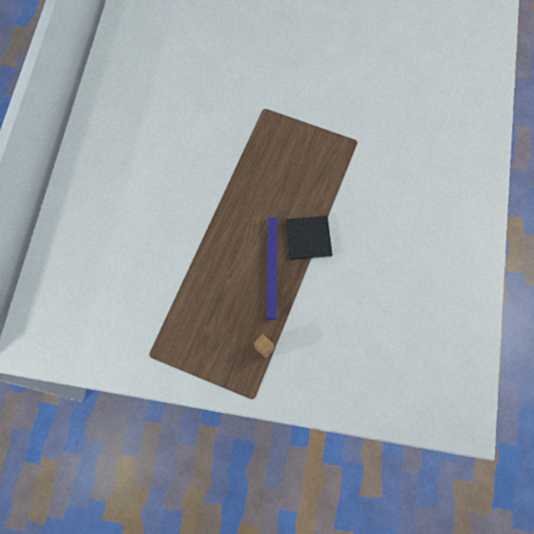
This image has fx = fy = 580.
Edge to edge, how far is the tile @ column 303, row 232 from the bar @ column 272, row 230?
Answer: 1.8 centimeters
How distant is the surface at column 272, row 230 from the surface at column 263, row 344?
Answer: 23.7 centimeters
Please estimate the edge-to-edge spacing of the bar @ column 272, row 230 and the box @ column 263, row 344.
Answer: 3.8 centimeters
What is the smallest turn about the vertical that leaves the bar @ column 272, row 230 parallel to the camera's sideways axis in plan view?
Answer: 89 deg
